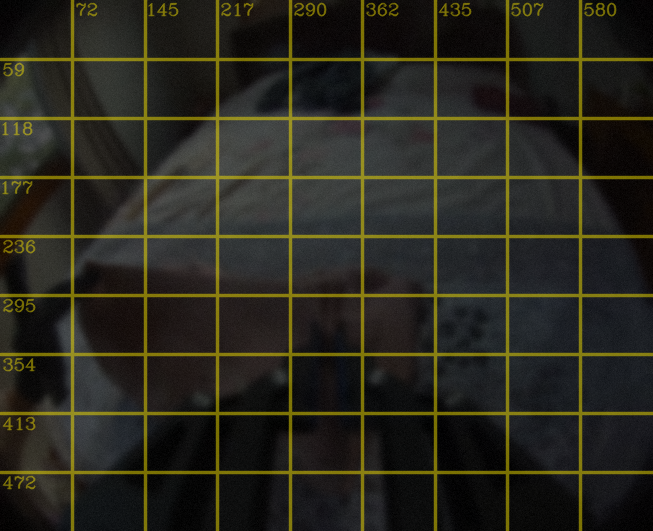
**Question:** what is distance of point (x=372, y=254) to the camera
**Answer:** 0.419 m

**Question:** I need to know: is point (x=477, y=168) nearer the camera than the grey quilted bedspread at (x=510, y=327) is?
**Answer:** no

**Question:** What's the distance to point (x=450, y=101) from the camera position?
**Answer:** 0.745 m

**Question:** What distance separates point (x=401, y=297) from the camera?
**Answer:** 0.328 m

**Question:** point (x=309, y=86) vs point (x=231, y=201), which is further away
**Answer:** point (x=309, y=86)

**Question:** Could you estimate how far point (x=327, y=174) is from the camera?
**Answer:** 0.601 m

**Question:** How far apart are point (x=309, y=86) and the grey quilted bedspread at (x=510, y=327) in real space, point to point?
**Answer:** 1.104 m

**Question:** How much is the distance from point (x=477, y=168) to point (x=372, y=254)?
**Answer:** 0.357 m

